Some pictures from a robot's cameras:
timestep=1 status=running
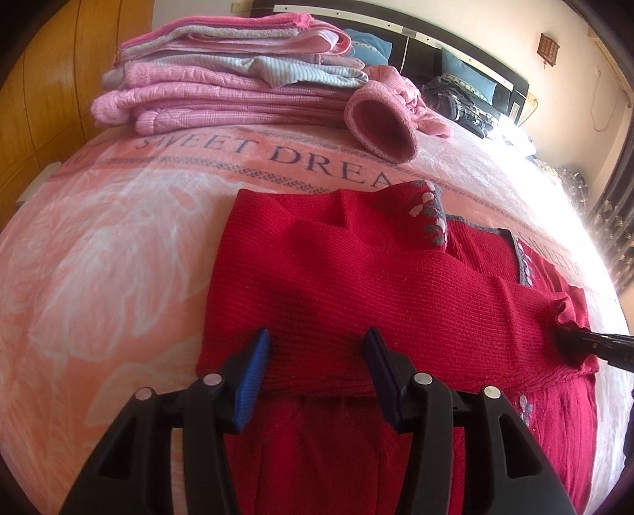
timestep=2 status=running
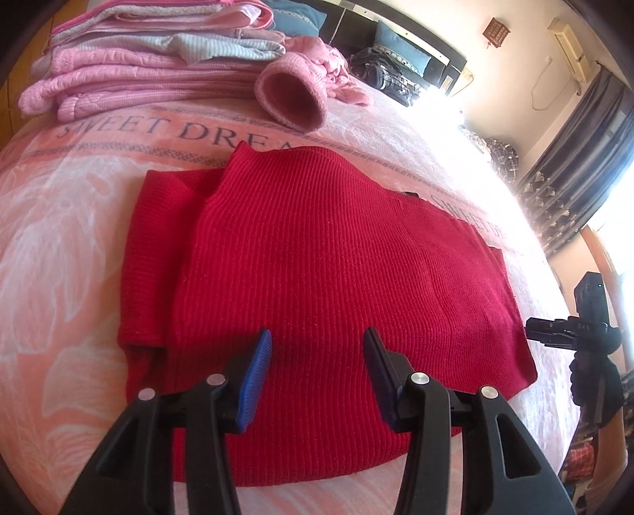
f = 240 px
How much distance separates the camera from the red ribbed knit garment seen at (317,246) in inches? 6.7 inches.
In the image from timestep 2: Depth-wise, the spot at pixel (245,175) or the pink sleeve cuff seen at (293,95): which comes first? The spot at pixel (245,175).
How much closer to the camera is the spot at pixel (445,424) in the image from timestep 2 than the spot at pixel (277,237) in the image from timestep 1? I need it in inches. 4.3 inches.
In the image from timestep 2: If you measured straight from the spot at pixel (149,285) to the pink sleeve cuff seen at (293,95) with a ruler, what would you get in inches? 11.7 inches.
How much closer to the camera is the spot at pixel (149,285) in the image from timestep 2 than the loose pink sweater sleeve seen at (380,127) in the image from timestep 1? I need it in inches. 6.6 inches.
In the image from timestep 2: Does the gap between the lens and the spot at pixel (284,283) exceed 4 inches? Yes.
